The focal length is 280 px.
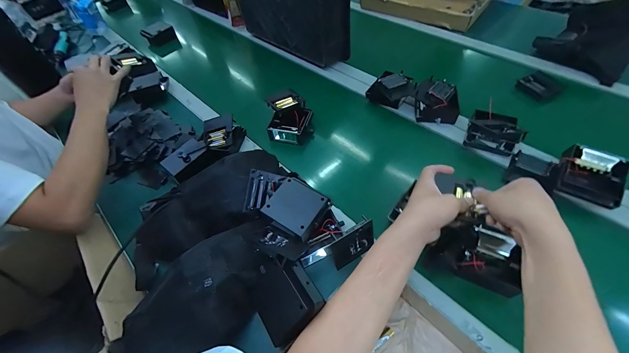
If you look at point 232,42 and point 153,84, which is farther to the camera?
point 232,42

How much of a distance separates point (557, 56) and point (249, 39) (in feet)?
3.18

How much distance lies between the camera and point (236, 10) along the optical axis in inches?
42.51

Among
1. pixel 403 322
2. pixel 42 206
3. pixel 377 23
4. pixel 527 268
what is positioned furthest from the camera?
pixel 377 23

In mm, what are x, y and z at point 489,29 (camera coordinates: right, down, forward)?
(586, -495, 931)

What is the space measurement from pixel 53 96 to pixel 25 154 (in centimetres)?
24.0

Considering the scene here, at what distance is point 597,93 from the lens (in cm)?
67.2

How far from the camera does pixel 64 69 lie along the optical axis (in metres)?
1.01

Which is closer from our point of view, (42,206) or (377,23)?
(42,206)

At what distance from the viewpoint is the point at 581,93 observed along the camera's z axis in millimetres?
677

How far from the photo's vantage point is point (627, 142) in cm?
69.9

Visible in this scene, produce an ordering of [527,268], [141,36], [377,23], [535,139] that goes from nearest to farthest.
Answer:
[527,268], [535,139], [377,23], [141,36]

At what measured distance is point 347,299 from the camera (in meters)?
0.36

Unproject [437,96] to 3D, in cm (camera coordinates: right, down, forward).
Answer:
(28.2, -18.5, 63.6)

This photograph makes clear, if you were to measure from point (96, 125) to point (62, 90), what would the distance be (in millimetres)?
263

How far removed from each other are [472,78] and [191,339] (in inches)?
59.71

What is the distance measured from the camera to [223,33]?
1.25m

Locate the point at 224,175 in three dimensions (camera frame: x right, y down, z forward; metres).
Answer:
(-0.166, -0.001, 0.512)

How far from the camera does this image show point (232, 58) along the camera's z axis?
4.550 feet

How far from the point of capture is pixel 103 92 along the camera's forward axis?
0.58m

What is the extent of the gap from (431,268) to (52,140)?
97.6cm

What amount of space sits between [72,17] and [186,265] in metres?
1.61

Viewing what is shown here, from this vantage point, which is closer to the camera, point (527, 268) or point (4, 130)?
point (527, 268)
